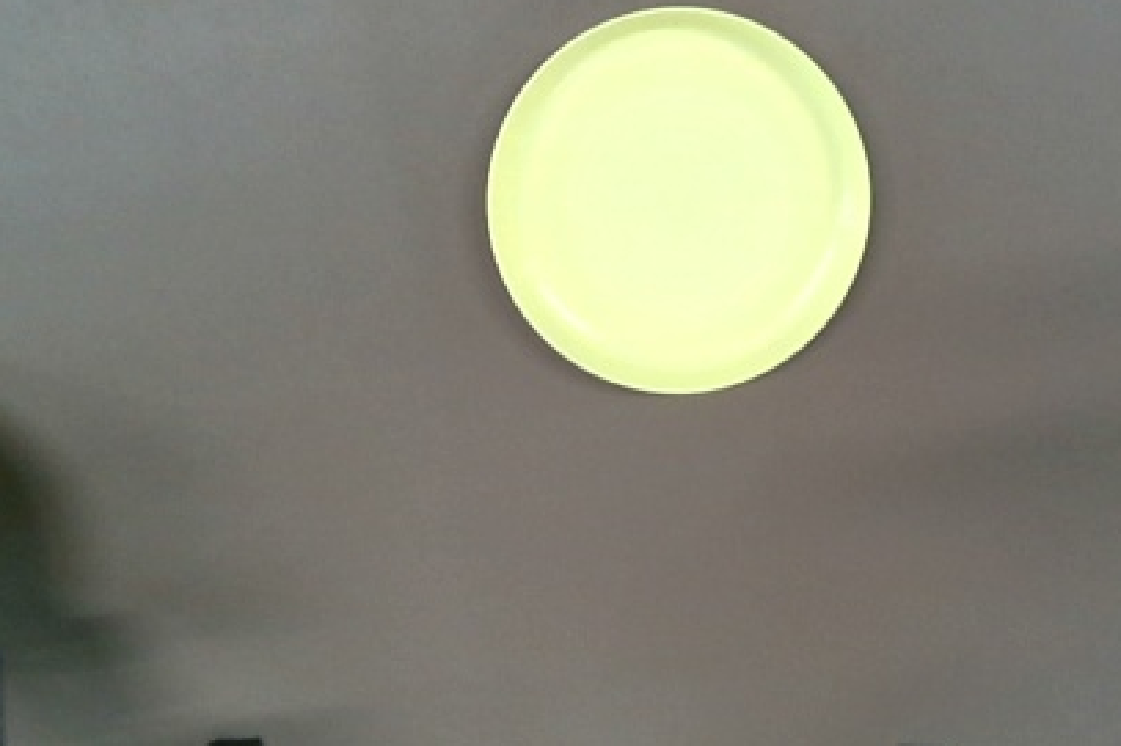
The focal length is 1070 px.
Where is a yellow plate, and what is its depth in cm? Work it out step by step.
Position in the image: (676, 205)
Opposite edges: (678, 9), (678, 392)
Size in pixels = 392 - 9 = 383 px
Real size ≈ 18.4 cm
Distance = focal length * real size / size in pixels = 1070 * 18.4 / 383 = 51.4 cm
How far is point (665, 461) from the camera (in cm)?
56.0
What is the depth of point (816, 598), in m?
0.58
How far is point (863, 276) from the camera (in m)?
0.54
